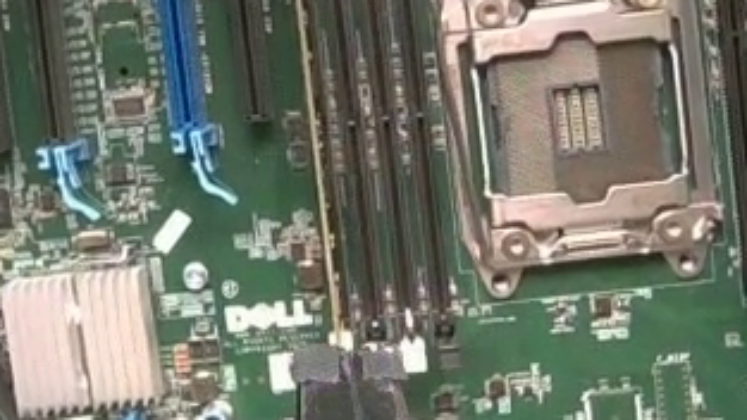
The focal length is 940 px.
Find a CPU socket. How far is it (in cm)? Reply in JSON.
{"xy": [573, 75], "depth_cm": 27.8}
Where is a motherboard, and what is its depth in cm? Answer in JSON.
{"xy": [366, 39], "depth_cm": 28.2}
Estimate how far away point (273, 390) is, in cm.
29.0
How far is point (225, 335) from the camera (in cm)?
29.1
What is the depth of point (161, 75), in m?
0.289
